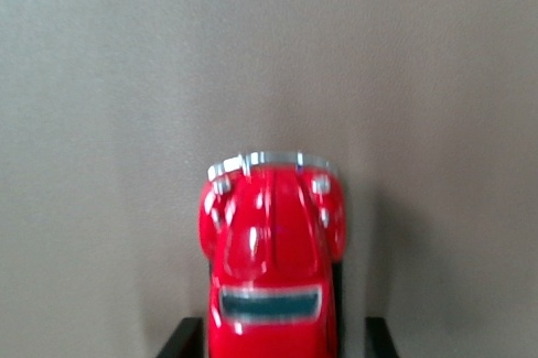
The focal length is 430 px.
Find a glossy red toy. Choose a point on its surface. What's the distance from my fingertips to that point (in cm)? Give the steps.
Where the fingertips would meet: pixel (283, 336), depth ≈ 16.4 cm
Glossy red toy: pixel (270, 212), depth ≈ 12.6 cm
Forward = object depth - fingertip depth = 12.6 - 16.4 = -3.8 cm
Right of the fingertips ≈ -0.1 cm
Down from the fingertips ≈ -5.2 cm
Straight-line distance = √(forward² + right² + down²) = √((-3.8)² + (-0.1)² + (-5.2)²) = 6.4 cm
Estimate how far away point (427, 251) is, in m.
0.15
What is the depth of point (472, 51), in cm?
14.2
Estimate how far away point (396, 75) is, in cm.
14.3
